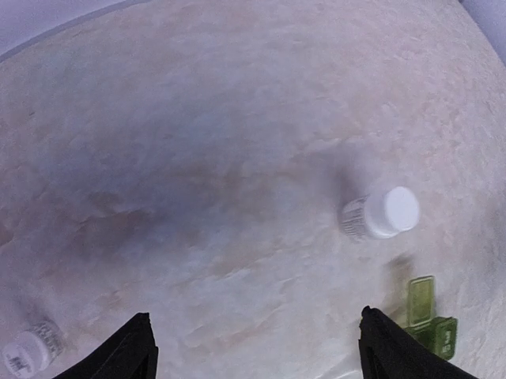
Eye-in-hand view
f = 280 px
Is the gap between the gripper fingertips and the lid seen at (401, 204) larger than 30 cm, measured in a straight line?
A. No
B. Yes
A.
Given the location of the lid seen at (401, 204), what camera-frame translation (left/right, up/down, forward/back) would bring the small white bottle seen at (380, 215) to it?
right by 1.4 cm; up by 0.6 cm; back by 0.2 cm
